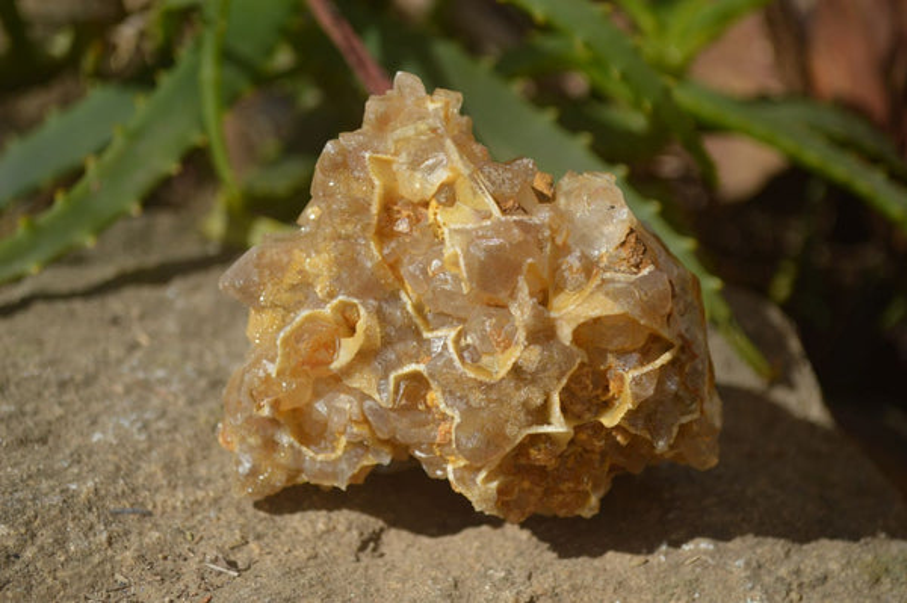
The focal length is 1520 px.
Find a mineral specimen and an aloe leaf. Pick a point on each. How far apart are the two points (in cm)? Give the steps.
Mineral specimen: pixel (464, 327), depth ≈ 29.2 cm
Aloe leaf: pixel (544, 148), depth ≈ 39.1 cm
Gap across the image ≈ 4.9 cm
Depth gap = 39.1 − 29.2 = 9.9 cm
Straight-line distance = √(gap across the image² + depth gap²) = √(4.9² + 9.9²) = 11.0 cm
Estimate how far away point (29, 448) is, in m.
0.322
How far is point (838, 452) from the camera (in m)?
0.362
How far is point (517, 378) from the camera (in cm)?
28.8
